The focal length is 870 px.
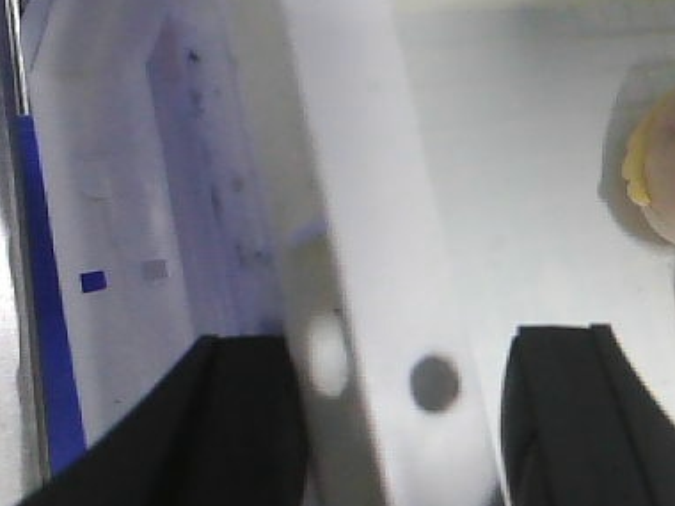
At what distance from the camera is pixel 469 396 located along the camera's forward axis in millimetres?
90

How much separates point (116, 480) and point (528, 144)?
310 mm

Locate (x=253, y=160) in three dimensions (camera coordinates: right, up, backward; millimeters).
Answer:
(-11, 12, -113)

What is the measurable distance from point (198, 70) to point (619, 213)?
276 mm

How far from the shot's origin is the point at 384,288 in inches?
3.59

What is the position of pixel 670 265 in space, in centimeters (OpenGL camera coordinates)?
(14.4, -0.6, -37.2)

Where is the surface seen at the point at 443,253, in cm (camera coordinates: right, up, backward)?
(1.1, 0.0, -9.4)

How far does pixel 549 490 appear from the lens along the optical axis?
78 millimetres

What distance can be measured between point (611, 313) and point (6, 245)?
24.2cm

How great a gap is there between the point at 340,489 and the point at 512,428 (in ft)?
0.066

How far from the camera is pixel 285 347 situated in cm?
10.6

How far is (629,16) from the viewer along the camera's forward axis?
0.400 metres

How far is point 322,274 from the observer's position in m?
0.095

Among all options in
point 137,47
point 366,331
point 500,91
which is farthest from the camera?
point 500,91

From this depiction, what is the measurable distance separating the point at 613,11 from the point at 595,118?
5.7 cm

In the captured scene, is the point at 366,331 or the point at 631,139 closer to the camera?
the point at 366,331

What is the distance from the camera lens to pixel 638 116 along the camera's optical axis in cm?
38.8

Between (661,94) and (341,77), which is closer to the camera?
(341,77)

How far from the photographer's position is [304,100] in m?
0.095

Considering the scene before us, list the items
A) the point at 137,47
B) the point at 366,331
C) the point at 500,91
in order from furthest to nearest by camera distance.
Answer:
1. the point at 500,91
2. the point at 137,47
3. the point at 366,331

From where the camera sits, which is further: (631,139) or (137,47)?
(631,139)

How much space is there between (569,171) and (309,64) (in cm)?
29.3

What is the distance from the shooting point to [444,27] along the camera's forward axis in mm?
367
